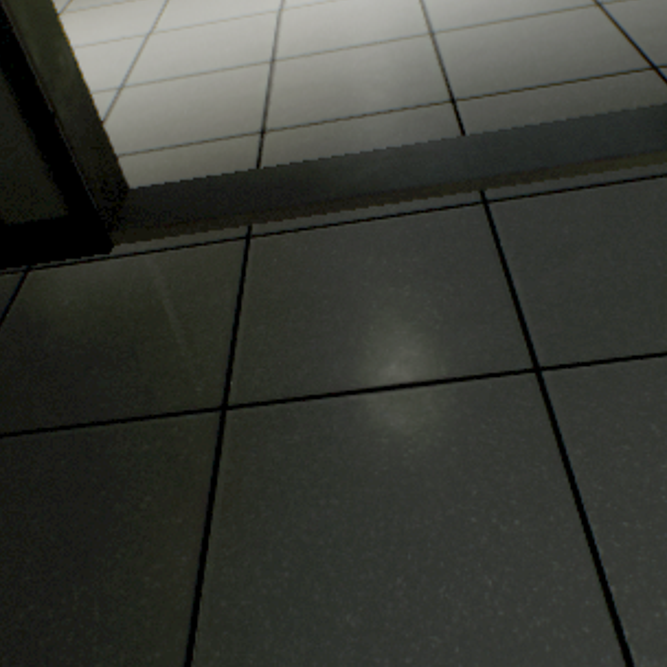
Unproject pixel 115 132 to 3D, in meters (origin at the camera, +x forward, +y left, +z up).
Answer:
(2.07, 0.63, 0.57)

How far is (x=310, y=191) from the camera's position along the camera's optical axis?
156cm

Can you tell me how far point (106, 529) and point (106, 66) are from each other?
1996 millimetres

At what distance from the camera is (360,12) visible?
2.49m

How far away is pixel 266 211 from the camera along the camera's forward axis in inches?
60.4

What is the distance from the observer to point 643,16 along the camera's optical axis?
80.9 inches

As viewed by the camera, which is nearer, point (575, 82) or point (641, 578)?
point (641, 578)

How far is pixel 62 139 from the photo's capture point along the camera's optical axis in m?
1.41

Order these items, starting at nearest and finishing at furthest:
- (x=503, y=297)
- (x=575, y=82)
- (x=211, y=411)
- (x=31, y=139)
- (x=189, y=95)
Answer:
(x=211, y=411)
(x=503, y=297)
(x=31, y=139)
(x=575, y=82)
(x=189, y=95)

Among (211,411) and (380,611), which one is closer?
(380,611)

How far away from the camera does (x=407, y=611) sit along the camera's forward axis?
0.82m

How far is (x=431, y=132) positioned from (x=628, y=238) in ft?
2.03

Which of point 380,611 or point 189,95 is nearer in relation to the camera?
point 380,611

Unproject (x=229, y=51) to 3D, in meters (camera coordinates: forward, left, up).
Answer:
(2.42, 0.35, 0.94)

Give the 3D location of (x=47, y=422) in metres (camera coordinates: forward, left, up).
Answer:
(1.18, 0.48, -0.15)

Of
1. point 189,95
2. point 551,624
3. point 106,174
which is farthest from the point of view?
point 189,95

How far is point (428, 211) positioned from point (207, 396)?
2.05 feet

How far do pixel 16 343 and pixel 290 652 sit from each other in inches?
34.3

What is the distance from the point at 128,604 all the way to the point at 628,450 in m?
0.70

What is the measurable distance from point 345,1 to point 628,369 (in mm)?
2033

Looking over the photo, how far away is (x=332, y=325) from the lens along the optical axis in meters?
1.25

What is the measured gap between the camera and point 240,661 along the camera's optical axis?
81 centimetres

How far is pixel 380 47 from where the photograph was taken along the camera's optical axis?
7.27 ft
